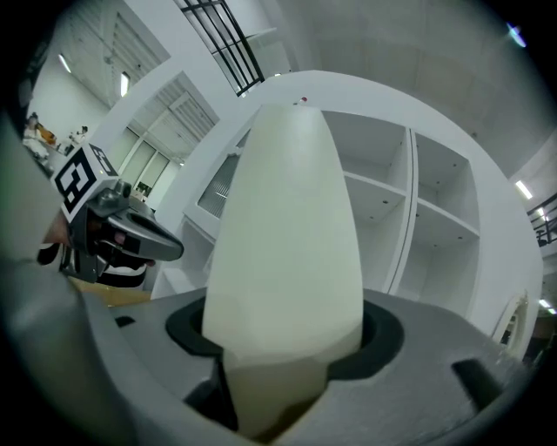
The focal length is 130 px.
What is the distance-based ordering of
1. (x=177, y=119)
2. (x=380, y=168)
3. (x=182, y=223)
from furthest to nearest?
(x=177, y=119) → (x=380, y=168) → (x=182, y=223)

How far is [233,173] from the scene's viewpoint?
45.1 centimetres

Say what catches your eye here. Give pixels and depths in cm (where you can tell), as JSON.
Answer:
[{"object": "open shelves", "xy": [374, 192], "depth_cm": 31.3}, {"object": "box", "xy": [291, 236]}]

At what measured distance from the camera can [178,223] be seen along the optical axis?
889 mm

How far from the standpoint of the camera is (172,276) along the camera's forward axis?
0.419m

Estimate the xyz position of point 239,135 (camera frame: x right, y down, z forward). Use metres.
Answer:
(-0.182, -0.385, 0.524)

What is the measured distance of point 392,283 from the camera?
8.14 inches

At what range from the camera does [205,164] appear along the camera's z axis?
3.388 feet

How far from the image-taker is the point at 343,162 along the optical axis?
0.593m

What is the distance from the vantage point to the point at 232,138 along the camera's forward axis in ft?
1.746

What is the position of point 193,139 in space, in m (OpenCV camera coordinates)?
(-1.936, -1.800, 2.364)

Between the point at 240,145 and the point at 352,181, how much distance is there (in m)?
0.456

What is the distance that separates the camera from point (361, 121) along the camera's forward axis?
397 millimetres

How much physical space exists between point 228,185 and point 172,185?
127.5 cm

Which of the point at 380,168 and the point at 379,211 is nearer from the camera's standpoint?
the point at 379,211

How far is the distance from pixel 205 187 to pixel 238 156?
17.8 cm

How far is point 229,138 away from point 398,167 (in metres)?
1.264

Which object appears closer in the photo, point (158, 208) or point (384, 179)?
point (384, 179)
